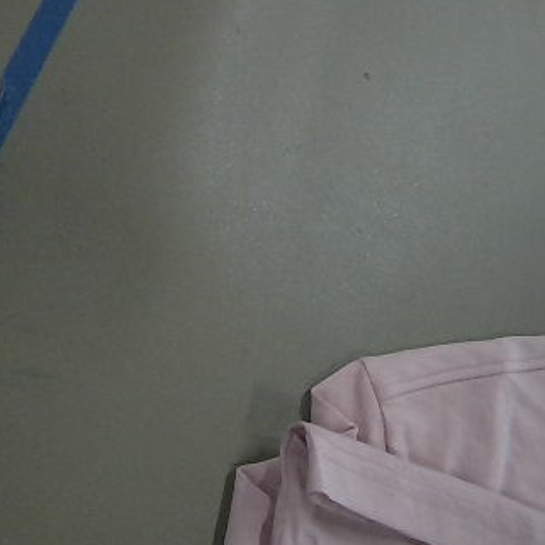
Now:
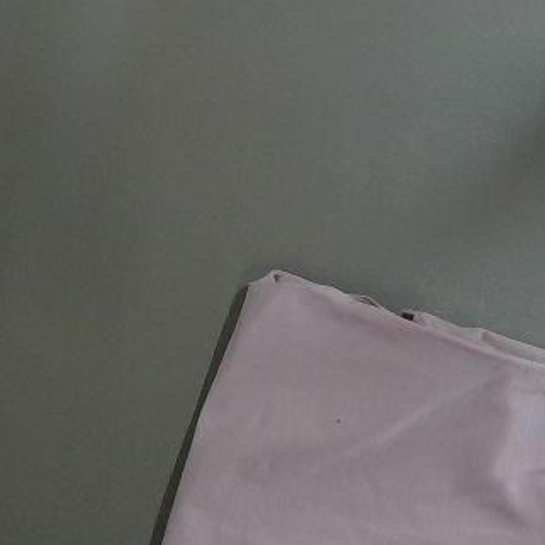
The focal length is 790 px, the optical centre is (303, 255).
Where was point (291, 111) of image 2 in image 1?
[446, 238]
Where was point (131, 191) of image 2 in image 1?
[296, 345]
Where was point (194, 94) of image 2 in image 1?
[351, 220]
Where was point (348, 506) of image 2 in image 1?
out of view
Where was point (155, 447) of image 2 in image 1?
out of view
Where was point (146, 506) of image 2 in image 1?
out of view
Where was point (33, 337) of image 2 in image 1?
[204, 543]
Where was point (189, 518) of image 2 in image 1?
out of view
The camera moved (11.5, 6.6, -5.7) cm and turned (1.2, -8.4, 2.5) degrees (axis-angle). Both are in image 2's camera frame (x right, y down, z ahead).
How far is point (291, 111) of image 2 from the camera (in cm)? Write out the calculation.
Same point in image 1: (446, 238)
Lens distortion: small
With the camera's turn undone = (446, 238) rotated by (-1.2, 8.4, -2.5) degrees = (569, 245)
Parallax in x = 569 - 291 = 278 px
Pixels from centre = 569 - 303 = 266 px
Depth = (focal length * move right - pixels from centre * move ahead) / parallax = (790 * 11.5 - 266 * (-5.7)) / 278 = (9085 - (-1516.2)) / 278 = 10601.2 / 278 = 38.1 cm
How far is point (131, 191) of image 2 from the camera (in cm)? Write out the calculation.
Same point in image 1: (296, 345)
Lens distortion: small
With the camera's turn undone = (296, 345) rotated by (-1.2, 8.4, -2.5) degrees = (417, 360)
Parallax in x = 417 - 131 = 286 px
Pixels from centre = 417 - 303 = 114 px
Depth = (focal length * move right - pixels from centre * move ahead) / parallax = (790 * 11.5 - 114 * (-5.7)) / 286 = (9085 - (-649.8)) / 286 = 9734.8 / 286 = 34.0 cm
